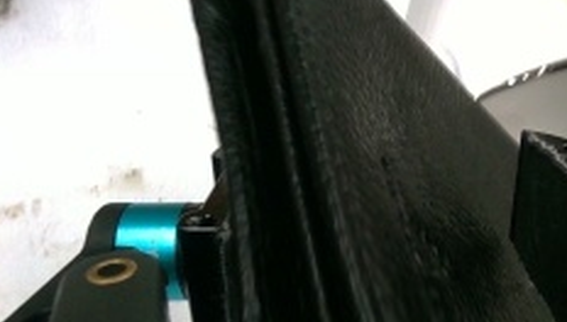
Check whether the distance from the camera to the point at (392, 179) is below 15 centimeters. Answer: yes
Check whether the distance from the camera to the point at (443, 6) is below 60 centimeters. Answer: yes
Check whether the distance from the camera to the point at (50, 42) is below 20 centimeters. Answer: no
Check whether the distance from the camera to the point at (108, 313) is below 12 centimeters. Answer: yes
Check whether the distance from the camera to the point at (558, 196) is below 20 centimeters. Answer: yes
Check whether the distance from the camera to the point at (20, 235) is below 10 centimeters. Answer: no
